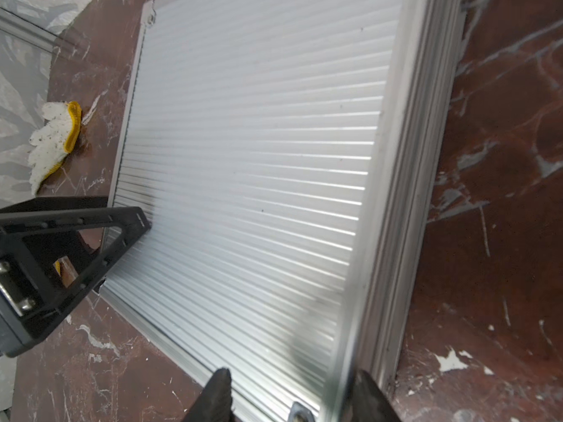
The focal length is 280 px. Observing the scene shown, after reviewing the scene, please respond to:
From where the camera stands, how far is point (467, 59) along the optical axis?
5.60 inches

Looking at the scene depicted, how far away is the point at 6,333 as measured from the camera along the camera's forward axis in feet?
0.475

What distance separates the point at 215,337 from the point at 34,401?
21.53 inches

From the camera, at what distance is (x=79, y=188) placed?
428mm

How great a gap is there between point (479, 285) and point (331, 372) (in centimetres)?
8.5

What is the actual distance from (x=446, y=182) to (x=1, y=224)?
0.222 meters

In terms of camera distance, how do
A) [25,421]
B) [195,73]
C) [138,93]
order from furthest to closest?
1. [25,421]
2. [138,93]
3. [195,73]

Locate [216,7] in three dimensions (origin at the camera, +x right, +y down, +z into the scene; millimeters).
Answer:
(-36, -105, 161)

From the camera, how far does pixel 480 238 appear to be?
13.1cm

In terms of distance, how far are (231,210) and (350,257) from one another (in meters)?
0.062

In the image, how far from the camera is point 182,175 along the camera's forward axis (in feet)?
0.531

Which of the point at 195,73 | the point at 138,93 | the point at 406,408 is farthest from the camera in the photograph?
the point at 138,93

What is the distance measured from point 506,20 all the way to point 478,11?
0.046 feet

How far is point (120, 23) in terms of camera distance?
1.314ft

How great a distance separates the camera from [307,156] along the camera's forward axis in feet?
0.368

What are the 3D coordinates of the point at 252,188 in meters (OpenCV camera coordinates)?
(-0.013, -0.009, 0.128)

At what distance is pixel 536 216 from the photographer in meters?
0.120

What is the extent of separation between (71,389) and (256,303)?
42.0 cm

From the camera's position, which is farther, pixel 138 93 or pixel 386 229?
pixel 138 93

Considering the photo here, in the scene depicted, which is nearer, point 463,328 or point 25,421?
point 463,328

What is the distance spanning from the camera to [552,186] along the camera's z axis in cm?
11.8

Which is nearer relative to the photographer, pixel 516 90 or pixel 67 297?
pixel 516 90

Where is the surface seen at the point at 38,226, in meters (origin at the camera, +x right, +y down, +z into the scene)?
(-0.129, 0.008, 0.153)
